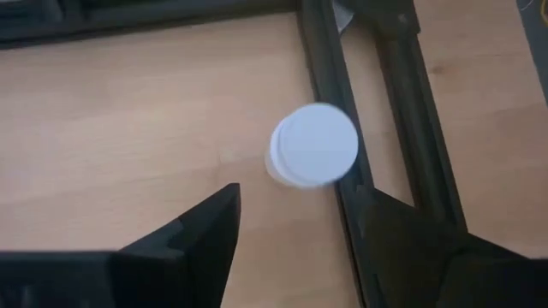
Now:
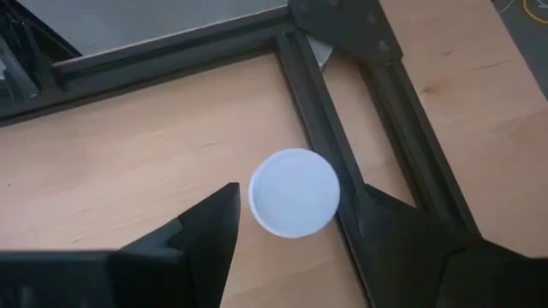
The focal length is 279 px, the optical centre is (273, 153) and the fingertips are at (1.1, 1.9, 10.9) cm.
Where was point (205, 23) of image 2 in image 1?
out of view
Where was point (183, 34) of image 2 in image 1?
out of view
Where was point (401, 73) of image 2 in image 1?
[415, 49]
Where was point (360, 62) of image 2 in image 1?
[377, 33]
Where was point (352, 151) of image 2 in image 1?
[358, 116]
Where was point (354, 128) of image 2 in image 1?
[362, 97]
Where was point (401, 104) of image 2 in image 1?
[410, 79]
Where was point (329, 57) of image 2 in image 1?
[349, 23]
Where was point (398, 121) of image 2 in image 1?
[405, 95]
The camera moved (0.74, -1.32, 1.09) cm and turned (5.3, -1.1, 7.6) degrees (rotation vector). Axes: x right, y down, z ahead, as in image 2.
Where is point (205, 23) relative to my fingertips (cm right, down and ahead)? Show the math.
Same point in image 1: out of view, so can't triangulate
Depth by eye ≈ 19.3 cm
Right of the camera = (x - centre x) * depth / focal length = (205 - 273) * 19.3 / 279 = -4.7 cm
Down from the camera = (y - centre y) * depth / focal length = (23 - 153) * 19.3 / 279 = -9.0 cm
From the fingertips = (right, down, depth) - fingertips = (-4.7, -9.0, 19.3) - (1.1, 1.9, 10.9) = (-5.8, -10.9, 8.4) cm
Is that point where the fingertips would close? no
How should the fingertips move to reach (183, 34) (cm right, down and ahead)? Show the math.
Same point in image 1: out of view, so can't triangulate
Depth by eye ≈ 18.1 cm
Right of the camera = (x - centre x) * depth / focal length = (183 - 273) * 18.1 / 279 = -5.8 cm
Down from the camera = (y - centre y) * depth / focal length = (34 - 153) * 18.1 / 279 = -7.7 cm
From the fingertips = (right, down, depth) - fingertips = (-5.8, -7.7, 18.1) - (1.1, 1.9, 10.9) = (-6.9, -9.6, 7.2) cm
Is that point where the fingertips would close? no
